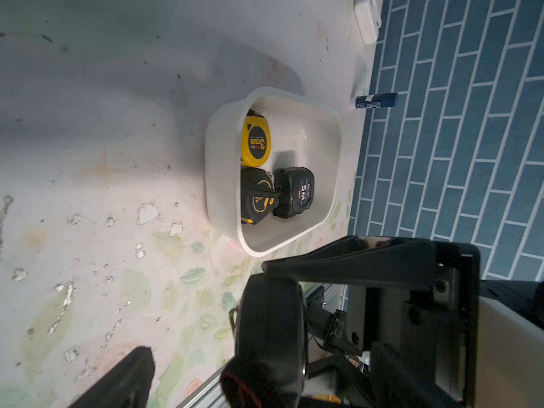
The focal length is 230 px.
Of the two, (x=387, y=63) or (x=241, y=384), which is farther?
(x=387, y=63)

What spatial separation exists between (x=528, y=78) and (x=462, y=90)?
10.1 centimetres

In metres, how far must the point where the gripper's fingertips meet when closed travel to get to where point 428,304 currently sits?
0.089

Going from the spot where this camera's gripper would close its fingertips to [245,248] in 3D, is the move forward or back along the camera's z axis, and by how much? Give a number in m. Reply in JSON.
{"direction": "forward", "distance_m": 0.141}

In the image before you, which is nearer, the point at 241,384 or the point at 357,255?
the point at 241,384

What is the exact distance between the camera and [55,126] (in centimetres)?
15.1

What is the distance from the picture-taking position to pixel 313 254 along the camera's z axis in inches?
5.02

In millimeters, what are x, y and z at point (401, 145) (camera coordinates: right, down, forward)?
(356, -149, 660)

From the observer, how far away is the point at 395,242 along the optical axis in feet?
0.386

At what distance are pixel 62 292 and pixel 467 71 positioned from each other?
80.9cm

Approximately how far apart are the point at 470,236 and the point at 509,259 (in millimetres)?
85

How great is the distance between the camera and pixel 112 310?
19.8 cm

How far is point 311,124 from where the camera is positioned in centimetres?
37.3

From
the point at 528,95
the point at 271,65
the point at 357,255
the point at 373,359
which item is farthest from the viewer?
the point at 528,95

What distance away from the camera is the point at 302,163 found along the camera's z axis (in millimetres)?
413

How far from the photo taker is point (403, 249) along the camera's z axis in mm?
113

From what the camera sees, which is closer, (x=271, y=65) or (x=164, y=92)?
(x=164, y=92)

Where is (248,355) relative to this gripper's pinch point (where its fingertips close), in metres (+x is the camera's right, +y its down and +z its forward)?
(-0.006, 0.009, 0.009)

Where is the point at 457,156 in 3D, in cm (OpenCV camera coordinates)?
(45.7, -10.7, 59.6)

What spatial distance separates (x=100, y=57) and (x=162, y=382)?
1.020ft

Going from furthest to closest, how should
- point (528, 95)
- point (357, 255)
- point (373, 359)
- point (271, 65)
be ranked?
point (528, 95) > point (271, 65) > point (357, 255) > point (373, 359)

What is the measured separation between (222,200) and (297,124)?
206mm

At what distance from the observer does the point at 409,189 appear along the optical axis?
663 mm

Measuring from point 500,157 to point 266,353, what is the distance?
2.322 ft

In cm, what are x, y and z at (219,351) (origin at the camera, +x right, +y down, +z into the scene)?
(-7.9, 20.6, 32.7)

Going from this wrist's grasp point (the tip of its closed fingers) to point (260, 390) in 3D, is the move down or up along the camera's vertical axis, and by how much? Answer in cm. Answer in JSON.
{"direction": "down", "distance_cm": 1.8}

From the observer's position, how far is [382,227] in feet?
2.352
